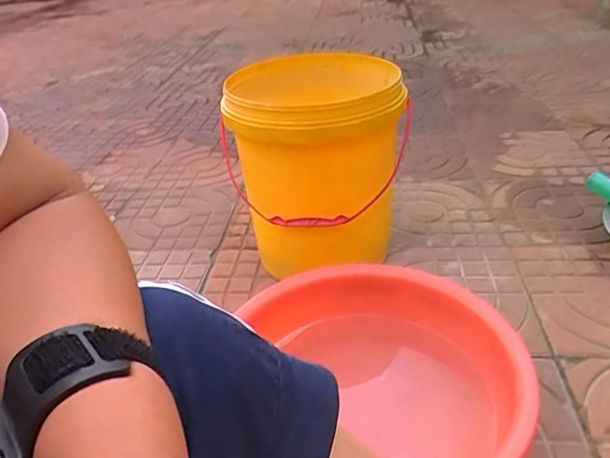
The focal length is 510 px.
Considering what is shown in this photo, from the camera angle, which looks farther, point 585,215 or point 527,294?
point 585,215

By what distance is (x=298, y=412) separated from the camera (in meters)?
0.289

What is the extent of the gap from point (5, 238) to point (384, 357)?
0.632 meters

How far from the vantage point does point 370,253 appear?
89.8cm

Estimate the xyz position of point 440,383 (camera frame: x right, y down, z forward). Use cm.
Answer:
(19.4, 22.1, 73.1)

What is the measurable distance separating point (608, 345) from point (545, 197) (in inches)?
15.36

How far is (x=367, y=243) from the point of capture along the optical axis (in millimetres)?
888

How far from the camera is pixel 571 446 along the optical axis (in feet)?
2.046

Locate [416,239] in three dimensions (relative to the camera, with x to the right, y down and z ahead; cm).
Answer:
(22.0, 2.1, 101.0)

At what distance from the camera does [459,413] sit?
27.48 inches

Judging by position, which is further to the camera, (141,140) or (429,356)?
(141,140)

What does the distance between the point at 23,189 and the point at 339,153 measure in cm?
54.5

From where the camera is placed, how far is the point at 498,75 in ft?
5.119

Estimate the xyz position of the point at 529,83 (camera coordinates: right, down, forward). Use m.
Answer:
(0.668, -0.434, 1.523)

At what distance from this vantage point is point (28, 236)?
0.242m

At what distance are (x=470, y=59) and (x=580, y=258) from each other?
1.008 m

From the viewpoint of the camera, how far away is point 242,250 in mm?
1056

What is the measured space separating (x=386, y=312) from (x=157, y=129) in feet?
4.079

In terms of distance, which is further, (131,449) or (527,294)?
(527,294)

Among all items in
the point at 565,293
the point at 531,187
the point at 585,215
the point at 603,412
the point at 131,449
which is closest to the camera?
the point at 131,449

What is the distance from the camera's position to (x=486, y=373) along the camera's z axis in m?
0.665

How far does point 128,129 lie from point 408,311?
1320mm

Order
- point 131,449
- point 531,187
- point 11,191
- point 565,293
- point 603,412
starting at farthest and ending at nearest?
1. point 531,187
2. point 565,293
3. point 603,412
4. point 11,191
5. point 131,449
